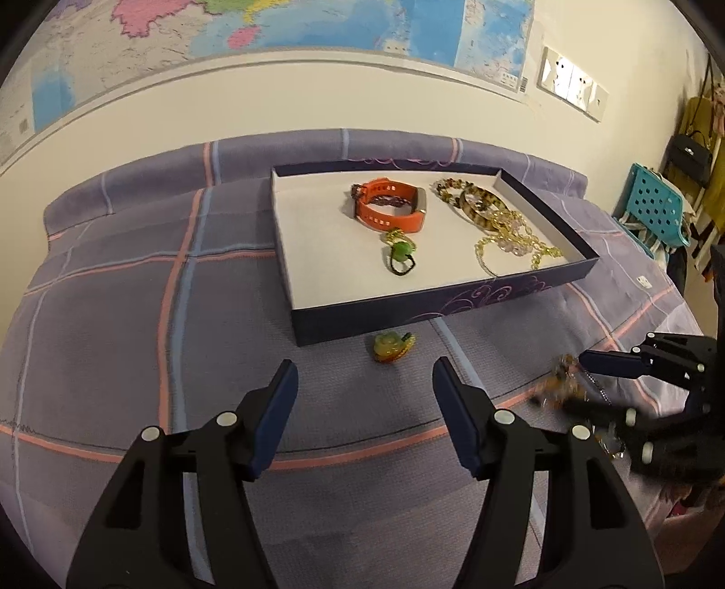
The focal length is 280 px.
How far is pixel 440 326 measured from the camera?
0.170 metres

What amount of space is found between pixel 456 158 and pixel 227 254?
340 millimetres

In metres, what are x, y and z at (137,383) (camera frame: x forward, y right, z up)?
(0.113, -0.128, -0.051)

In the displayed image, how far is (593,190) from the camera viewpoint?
1.730 ft

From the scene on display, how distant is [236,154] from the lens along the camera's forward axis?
0.277 m

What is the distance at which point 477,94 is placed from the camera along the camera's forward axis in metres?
0.315

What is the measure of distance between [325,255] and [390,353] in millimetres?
91

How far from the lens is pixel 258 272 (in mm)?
184

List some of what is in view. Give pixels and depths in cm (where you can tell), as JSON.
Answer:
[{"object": "orange band", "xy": [390, 213]}, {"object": "dark blue tray", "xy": [422, 311], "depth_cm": 16.1}, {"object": "teal chair", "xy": [653, 209]}, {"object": "tortoiseshell bangle", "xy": [478, 202]}, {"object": "green charm", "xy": [401, 254], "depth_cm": 20.2}, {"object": "small yellow-green trinket", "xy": [392, 347], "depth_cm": 14.8}]

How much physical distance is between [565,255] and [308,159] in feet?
1.062

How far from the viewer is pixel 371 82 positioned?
0.279m

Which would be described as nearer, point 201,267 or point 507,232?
point 201,267

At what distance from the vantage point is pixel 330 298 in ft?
0.572

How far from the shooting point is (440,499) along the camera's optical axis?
99 mm

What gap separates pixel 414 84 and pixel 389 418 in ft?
1.255

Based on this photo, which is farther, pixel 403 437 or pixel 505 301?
pixel 505 301

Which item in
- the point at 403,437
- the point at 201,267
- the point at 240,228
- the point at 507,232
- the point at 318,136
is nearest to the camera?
the point at 403,437

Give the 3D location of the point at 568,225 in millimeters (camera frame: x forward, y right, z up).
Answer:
(244, 229, 75)
